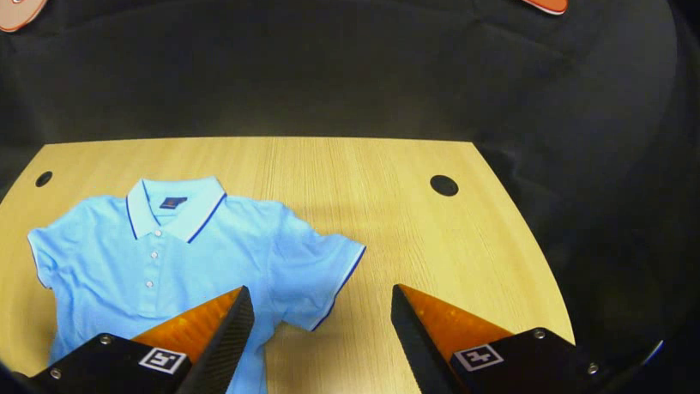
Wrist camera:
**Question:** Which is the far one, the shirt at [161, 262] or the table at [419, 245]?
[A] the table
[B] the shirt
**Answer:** A

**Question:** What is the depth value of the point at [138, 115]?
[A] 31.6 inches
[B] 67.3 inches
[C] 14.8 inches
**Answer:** C

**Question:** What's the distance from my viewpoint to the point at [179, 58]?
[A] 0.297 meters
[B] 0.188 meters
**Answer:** A

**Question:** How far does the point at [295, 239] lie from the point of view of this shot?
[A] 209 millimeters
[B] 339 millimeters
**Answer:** B

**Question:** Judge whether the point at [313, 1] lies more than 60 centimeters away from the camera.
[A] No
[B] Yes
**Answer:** A

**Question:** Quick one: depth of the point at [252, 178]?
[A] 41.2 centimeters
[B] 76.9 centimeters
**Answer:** A

